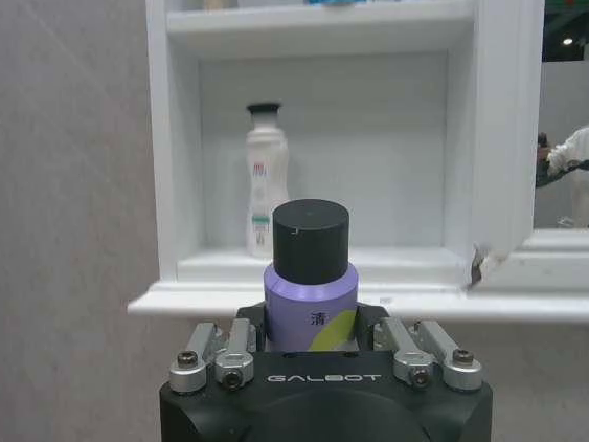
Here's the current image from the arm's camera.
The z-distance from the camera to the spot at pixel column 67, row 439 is 54 centimeters.
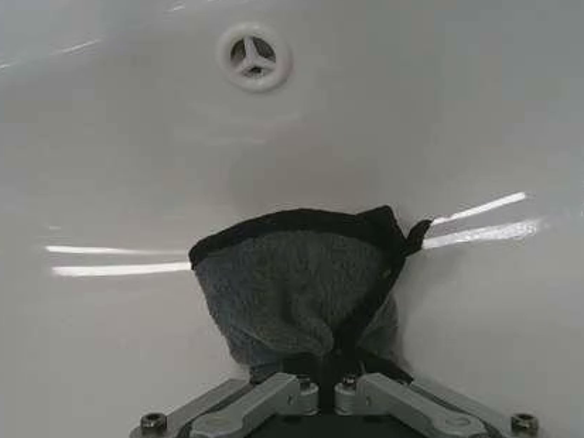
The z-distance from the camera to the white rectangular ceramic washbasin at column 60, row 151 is 27 centimeters.
